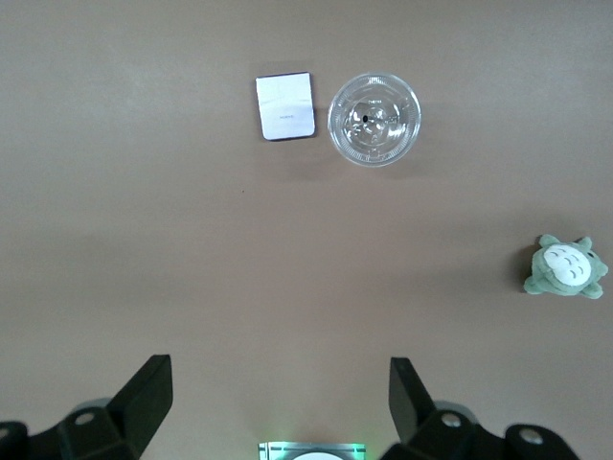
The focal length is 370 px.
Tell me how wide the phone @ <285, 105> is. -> 7.6 cm.
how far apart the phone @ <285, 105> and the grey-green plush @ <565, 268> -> 44.9 cm.
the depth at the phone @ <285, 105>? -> 52.1 cm.
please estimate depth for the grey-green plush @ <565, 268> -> 50.7 cm.
